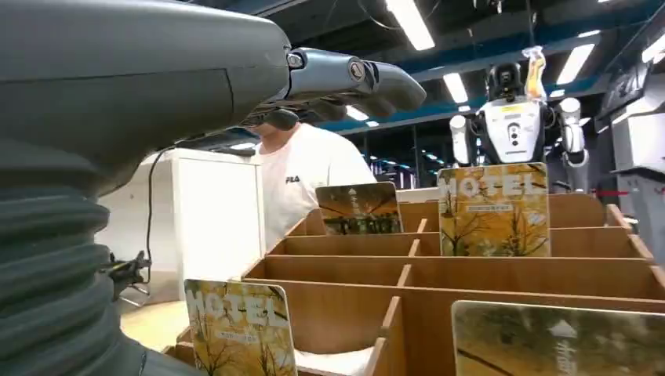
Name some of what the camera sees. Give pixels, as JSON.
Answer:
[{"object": "HOTEL card", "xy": [238, 327]}]

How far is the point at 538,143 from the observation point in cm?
197.2

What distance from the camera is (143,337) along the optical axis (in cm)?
40.7
